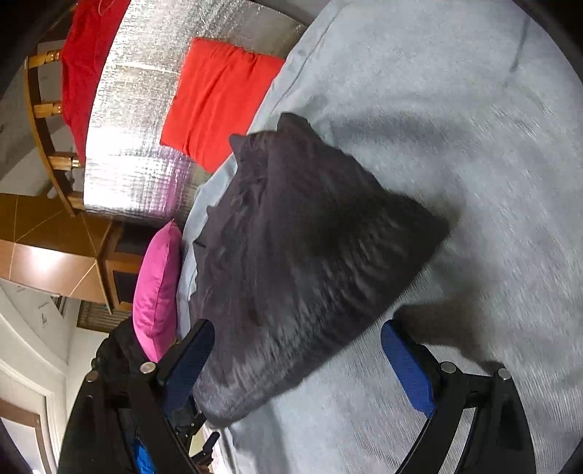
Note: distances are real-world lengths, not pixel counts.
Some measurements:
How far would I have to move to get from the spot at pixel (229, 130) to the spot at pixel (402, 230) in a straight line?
A string stretched from the spot at pixel (229, 130) to the spot at pixel (402, 230) would measure 22.4 in.

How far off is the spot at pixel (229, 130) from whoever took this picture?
By my estimate, the spot at pixel (229, 130) is 20.1 in from the camera.

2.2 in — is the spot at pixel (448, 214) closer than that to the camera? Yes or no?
No.

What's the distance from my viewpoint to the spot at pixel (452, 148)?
Measured from the camera, the spot at pixel (452, 148) is 3.7 in away.

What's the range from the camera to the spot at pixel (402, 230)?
Seen from the camera, the spot at pixel (402, 230) lies at a depth of 3.6 in.

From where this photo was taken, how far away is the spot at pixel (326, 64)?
Relative to the camera, the spot at pixel (326, 64) sits at a depth of 8.4 in.

